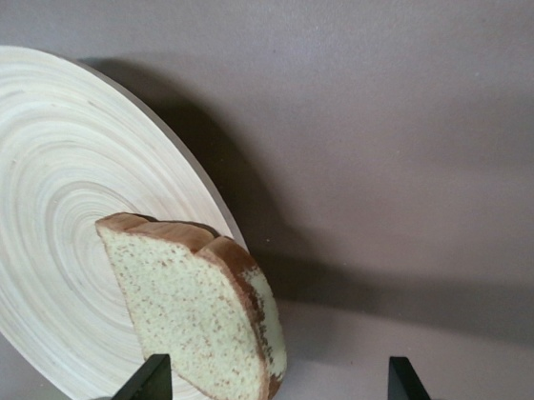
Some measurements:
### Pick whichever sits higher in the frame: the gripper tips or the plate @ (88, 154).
the plate @ (88, 154)

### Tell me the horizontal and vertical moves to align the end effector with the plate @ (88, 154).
13.3 cm left / 10.0 cm up

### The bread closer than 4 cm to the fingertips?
no

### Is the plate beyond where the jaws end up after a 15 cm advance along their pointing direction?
no

